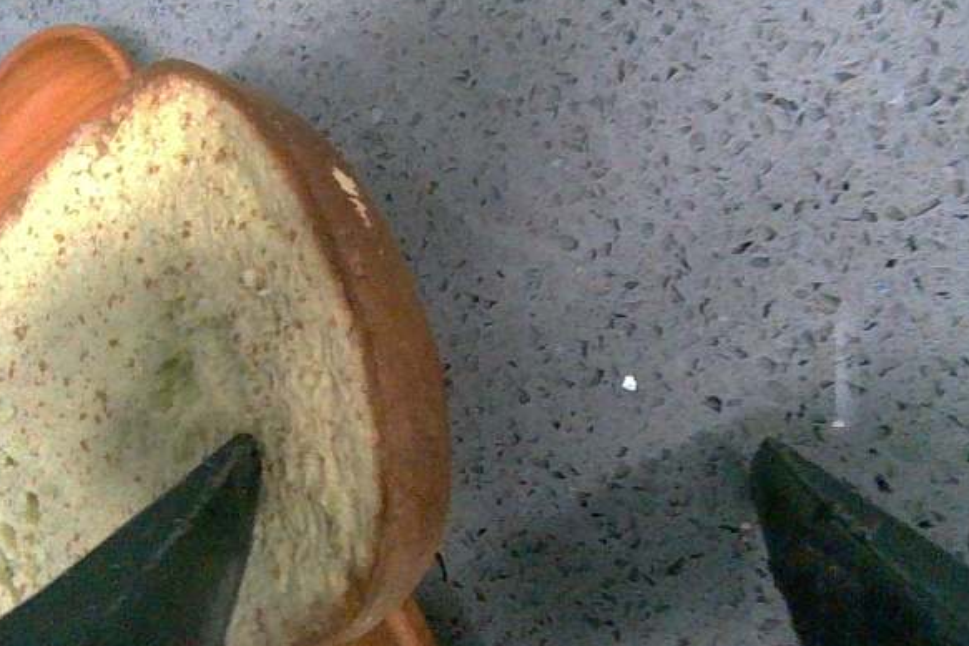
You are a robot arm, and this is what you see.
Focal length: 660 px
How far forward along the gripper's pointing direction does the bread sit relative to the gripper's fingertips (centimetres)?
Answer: 1.7 cm
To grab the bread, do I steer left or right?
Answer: left
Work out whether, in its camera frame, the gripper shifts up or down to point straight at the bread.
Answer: up
